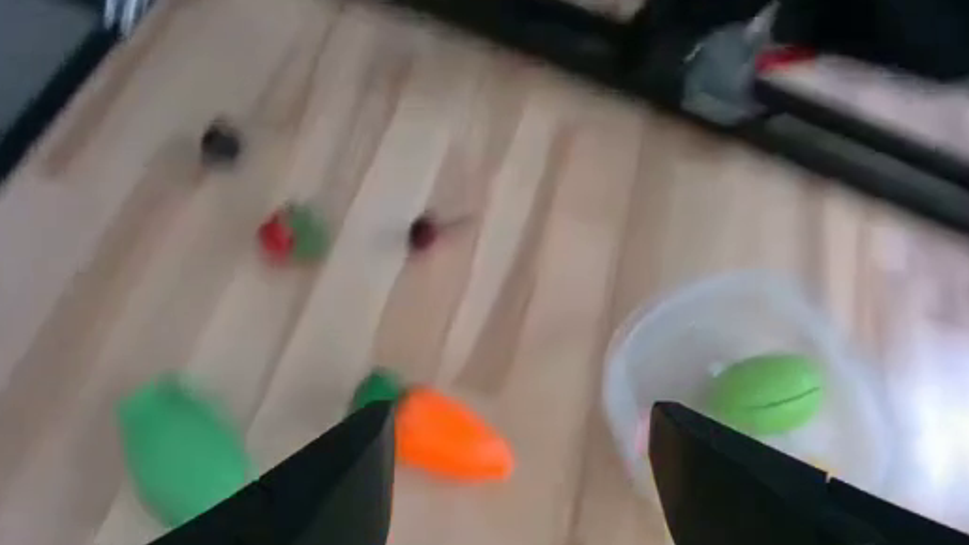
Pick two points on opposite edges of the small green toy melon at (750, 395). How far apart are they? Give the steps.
True span ≈ 6.6 cm
Edge pixels: (707, 395), (823, 395)
Span in pixels = 823 − 707 = 116 px
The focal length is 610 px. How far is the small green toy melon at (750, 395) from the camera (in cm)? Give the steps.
Depth = focal length × true span ÷ span in pixels = 610 × 6.6 ÷ 116 = 34.7 cm
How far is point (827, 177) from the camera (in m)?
0.51
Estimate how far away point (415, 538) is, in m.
0.33
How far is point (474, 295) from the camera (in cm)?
39.1
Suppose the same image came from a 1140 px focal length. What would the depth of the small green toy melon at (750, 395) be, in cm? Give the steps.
Depth = focal length × true span ÷ span in pixels = 1140 × 6.6 ÷ 116 = 64.9 cm
